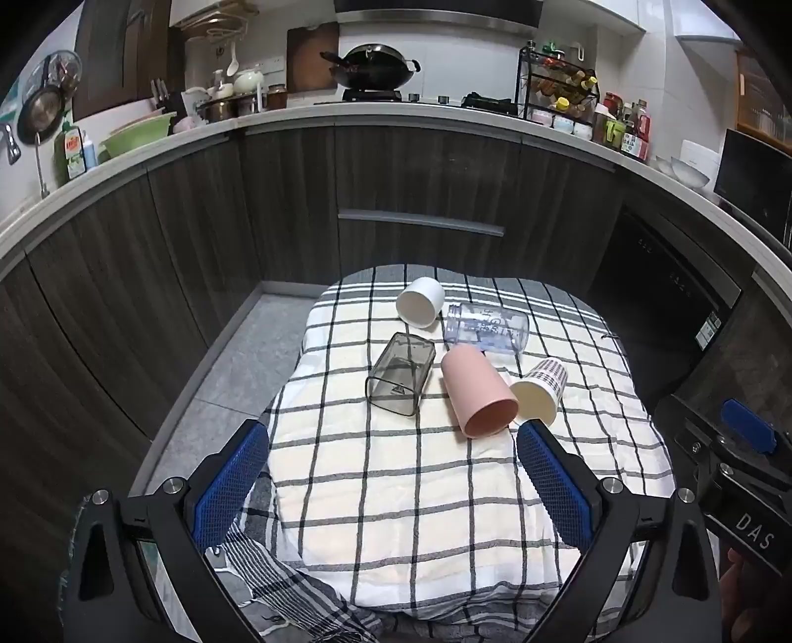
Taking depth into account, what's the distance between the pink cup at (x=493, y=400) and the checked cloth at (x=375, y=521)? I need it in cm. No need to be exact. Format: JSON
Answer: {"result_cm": 18}
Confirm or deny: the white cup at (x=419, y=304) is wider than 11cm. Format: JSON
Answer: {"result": false}
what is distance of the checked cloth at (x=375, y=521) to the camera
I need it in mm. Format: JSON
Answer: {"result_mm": 276}
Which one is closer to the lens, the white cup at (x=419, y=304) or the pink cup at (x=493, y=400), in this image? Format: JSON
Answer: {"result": "pink cup"}
